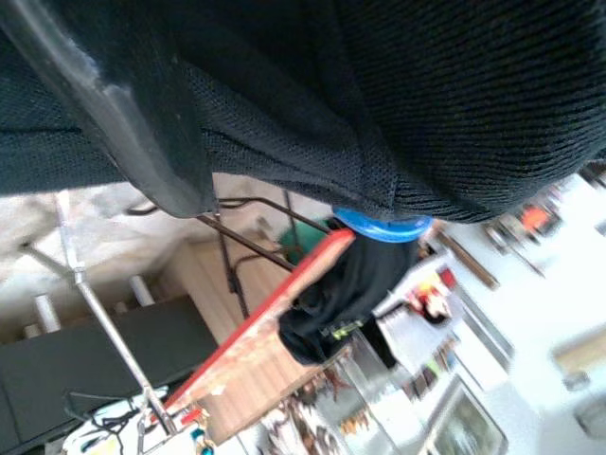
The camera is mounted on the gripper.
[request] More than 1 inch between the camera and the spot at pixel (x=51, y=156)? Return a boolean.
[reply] true
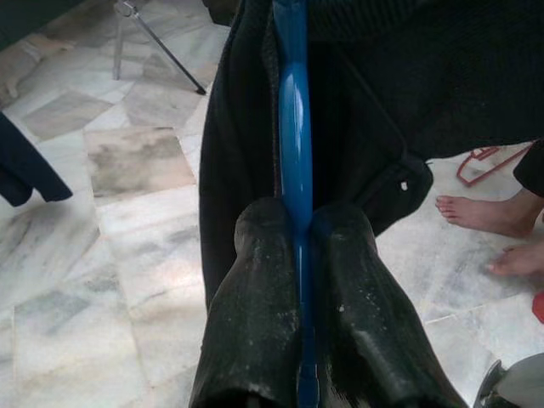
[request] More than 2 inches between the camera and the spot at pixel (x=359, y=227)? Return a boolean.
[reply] true
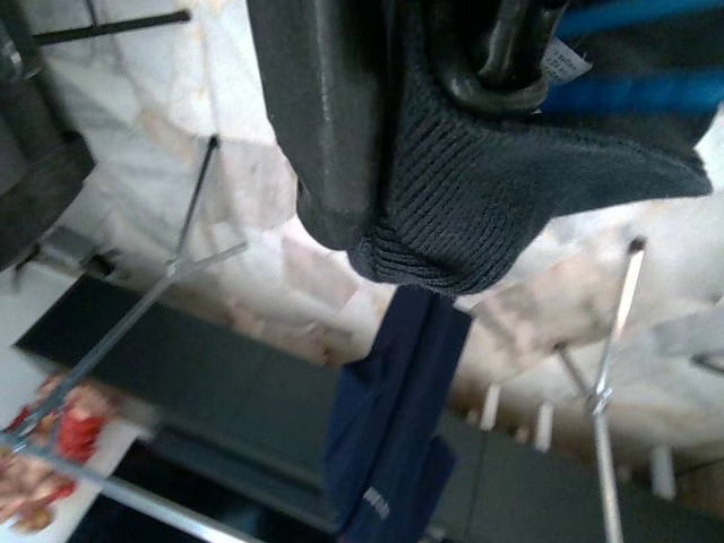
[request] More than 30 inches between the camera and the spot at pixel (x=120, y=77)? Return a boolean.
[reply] true
